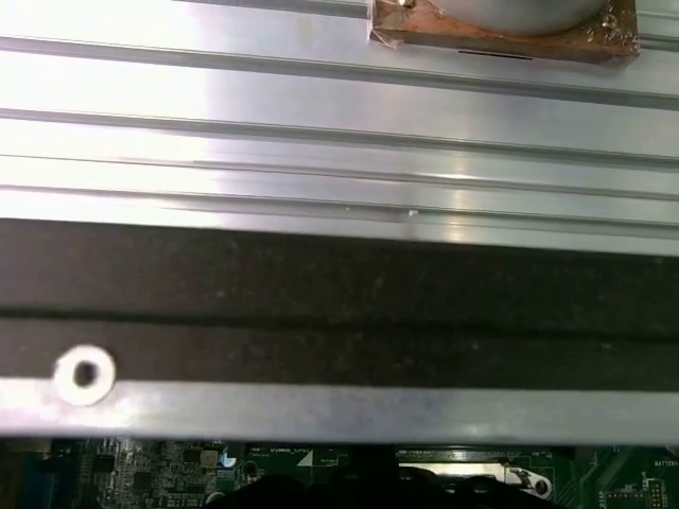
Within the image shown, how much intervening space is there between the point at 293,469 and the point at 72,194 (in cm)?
17.1

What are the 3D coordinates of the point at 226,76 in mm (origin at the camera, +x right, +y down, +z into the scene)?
(-61, -99, 226)

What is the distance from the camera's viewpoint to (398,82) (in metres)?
0.237

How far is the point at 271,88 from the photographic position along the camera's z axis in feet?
0.749

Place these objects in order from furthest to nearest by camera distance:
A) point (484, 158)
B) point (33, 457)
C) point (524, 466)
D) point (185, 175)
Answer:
point (484, 158) → point (185, 175) → point (524, 466) → point (33, 457)

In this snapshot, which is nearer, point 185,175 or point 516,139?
point 185,175

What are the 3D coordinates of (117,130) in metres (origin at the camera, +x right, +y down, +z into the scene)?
(-0.116, -0.067, 0.216)

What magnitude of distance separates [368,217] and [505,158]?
0.088m

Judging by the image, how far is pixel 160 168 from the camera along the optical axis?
21.7cm

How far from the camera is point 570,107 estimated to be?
247 millimetres

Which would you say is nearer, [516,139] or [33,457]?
[33,457]

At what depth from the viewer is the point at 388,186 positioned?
0.232m

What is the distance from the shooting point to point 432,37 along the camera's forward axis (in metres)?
0.233

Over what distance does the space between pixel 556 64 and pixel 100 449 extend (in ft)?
1.010

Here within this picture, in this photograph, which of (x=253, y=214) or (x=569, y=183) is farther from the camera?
(x=569, y=183)

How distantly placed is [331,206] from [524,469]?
15.5 cm

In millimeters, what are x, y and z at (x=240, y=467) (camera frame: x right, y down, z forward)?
(-41, 86, 172)

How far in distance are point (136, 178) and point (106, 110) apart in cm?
3.9

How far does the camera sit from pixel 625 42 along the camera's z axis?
244mm

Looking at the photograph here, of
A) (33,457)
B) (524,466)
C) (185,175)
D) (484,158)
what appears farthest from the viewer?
(484,158)

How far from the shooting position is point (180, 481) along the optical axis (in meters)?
0.169

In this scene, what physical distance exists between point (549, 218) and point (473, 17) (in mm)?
120

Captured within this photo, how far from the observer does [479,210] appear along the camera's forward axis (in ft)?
0.773
